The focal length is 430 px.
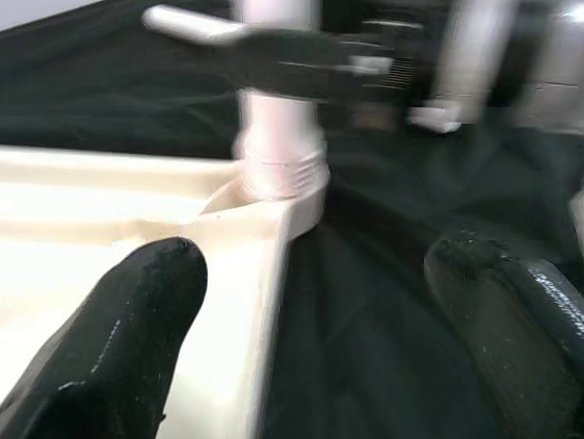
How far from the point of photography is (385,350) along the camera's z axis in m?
0.21

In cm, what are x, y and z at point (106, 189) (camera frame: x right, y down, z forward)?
(-11.7, -1.9, 26.2)

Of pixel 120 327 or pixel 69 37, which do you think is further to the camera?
pixel 69 37

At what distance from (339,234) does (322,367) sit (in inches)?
3.51

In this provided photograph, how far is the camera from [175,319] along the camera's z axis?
0.08m

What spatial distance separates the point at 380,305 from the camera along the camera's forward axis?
9.10 inches

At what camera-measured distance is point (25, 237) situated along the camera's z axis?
9.23 inches

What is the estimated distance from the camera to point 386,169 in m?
0.30

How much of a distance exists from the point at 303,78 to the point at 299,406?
0.14m

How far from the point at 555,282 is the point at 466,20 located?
0.365ft

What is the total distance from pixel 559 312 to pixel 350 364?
0.15 meters

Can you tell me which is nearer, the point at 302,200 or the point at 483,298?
the point at 483,298

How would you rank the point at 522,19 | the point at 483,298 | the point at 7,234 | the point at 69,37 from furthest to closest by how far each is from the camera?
the point at 69,37, the point at 7,234, the point at 522,19, the point at 483,298

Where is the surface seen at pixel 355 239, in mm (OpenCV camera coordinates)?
(39, 13, 263)

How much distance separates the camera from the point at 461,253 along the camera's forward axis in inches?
3.42

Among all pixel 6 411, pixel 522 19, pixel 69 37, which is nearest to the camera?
pixel 6 411

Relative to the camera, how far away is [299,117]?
221 millimetres

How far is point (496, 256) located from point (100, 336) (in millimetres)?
69

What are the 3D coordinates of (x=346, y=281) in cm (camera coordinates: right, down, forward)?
(3.1, 3.5, 24.2)

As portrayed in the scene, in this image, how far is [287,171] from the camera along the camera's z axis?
23.8 cm

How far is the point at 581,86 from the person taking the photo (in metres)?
0.15

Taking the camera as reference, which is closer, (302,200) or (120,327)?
(120,327)

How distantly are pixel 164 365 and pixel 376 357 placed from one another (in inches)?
6.09
